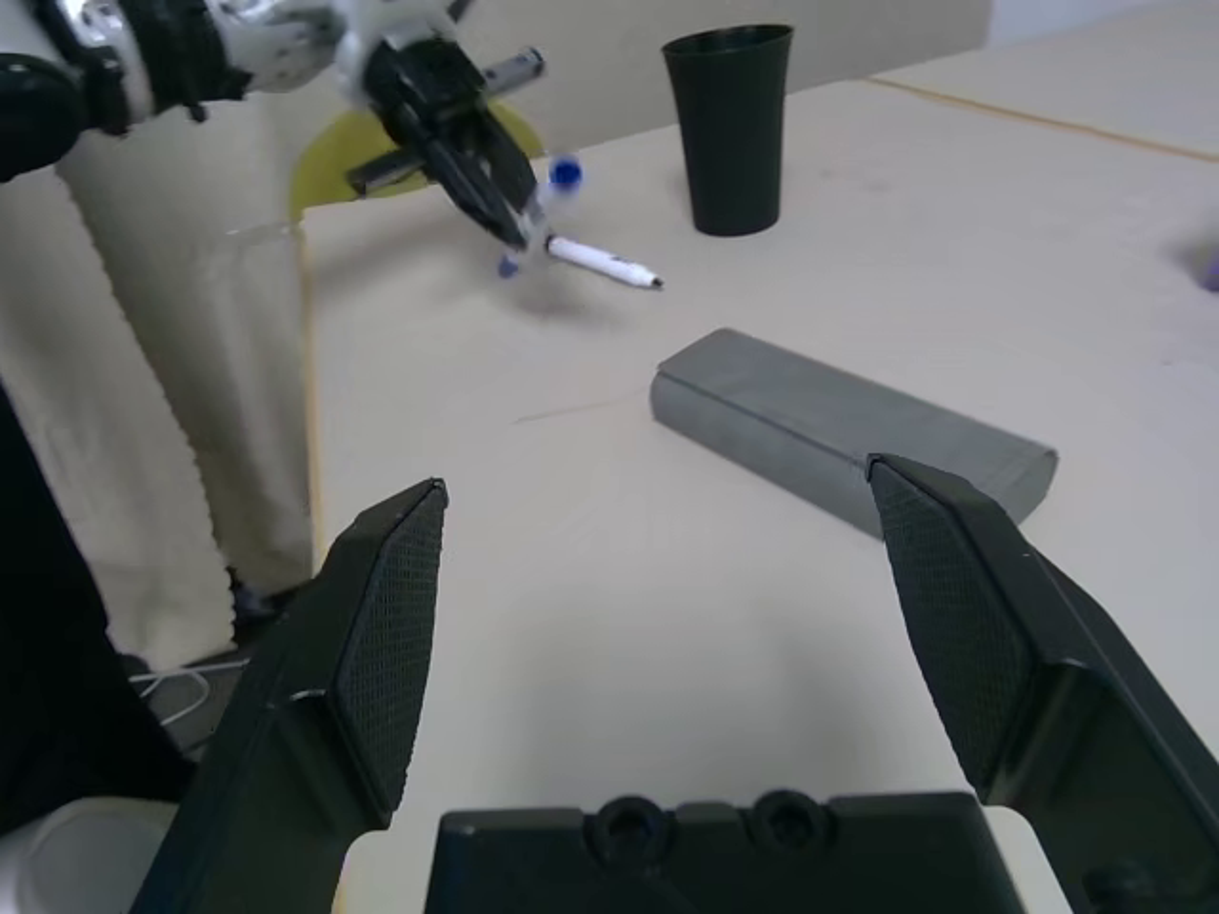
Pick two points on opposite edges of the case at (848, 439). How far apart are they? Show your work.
Physical size ≈ 5.7 cm
Opposite edges: (823, 509), (871, 380)
Size in the image = √((871 - 823)² + (509 - 380)²) = 138 px
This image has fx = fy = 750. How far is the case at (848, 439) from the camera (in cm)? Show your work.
Depth = focal length × physical size / size in the image = 750 × 5.7 / 138 = 31.0 cm
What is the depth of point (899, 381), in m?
0.35
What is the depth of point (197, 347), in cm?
108.8
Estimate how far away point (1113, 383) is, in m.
0.33
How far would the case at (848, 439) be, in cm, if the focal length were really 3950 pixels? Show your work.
Depth = focal length × physical size / size in the image = 3950 × 5.7 / 138 = 163.2 cm
